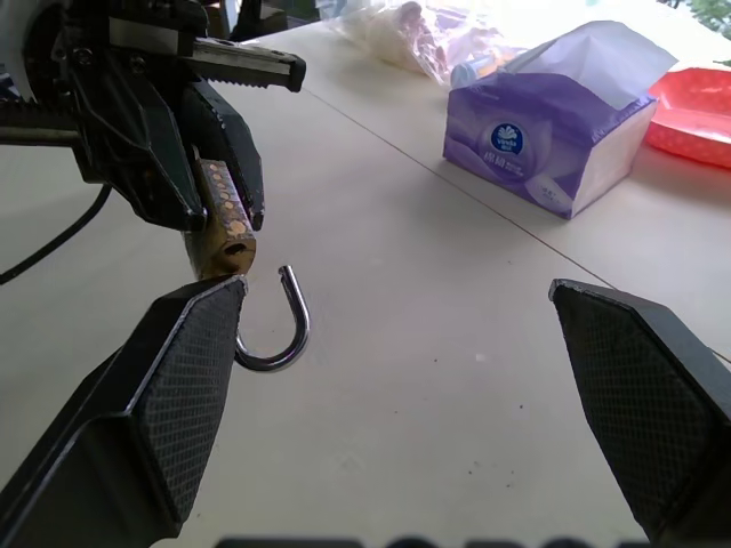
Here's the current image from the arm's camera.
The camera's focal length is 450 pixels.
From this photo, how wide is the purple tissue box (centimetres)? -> Maybe 8.8 centimetres.
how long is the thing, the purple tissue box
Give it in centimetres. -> It comes to about 14.1 centimetres.
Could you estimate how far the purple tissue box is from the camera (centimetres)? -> Close to 30.5 centimetres.
